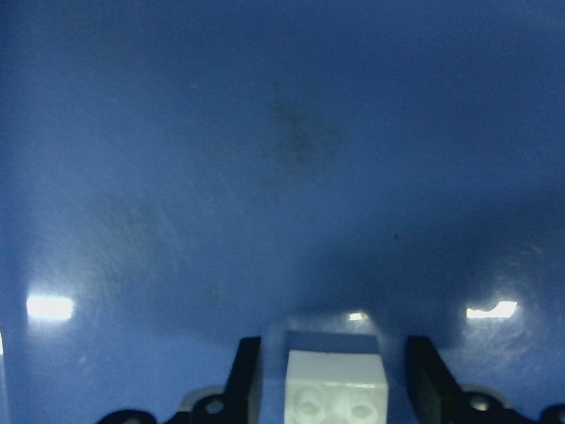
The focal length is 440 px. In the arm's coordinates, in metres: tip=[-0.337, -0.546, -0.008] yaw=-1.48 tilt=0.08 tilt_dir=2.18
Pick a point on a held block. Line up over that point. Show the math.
Held block: at (337, 384)
Where the gripper would land: (338, 356)
Error right in the image ~ -0.001 m
Error up in the image ~ 0.003 m
Image right, in the arm's axes = (cos(yaw), sin(yaw)) = (cos(-1.48), sin(-1.48)) = (0.091, -0.996)
Image up, in the arm's axes = (-sin(yaw), cos(yaw)) = (0.996, 0.091)
Move = error right * image right + error up * image up = -0.001 * (0.091, -0.996) + 0.003 * (0.996, 0.091) = (0.003, 0.001) m
Goal = tip + move = (-0.337, -0.546) + (0.003, 0.001) = (-0.334, -0.545) m
Length of the move = sqrt(0.003**2 + 0.001**2) = 0.003 m
Already lined up (within 0.02 m)? 0.003 < 0.02, so yes
